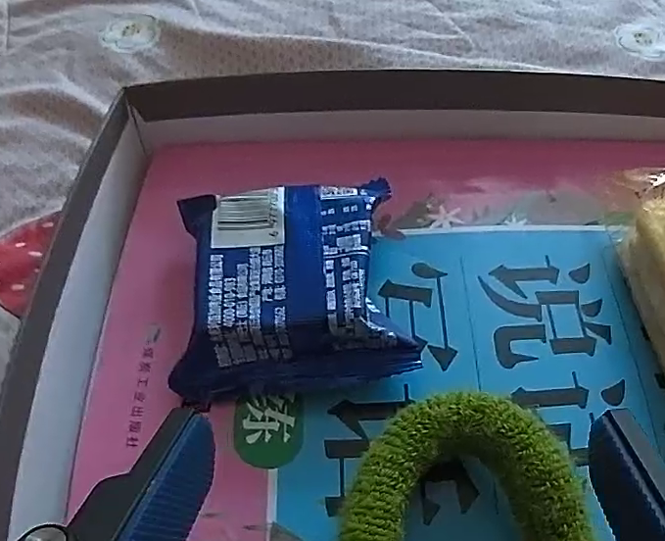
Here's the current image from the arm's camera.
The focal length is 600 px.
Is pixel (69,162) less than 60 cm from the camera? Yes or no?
Yes.
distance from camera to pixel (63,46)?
30 cm or so.
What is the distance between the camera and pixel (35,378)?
About 16 cm from the camera.
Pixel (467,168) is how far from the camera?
About 22 cm.
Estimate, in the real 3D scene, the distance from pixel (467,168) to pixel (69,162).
Just about 17 cm.
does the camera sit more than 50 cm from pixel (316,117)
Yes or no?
No.
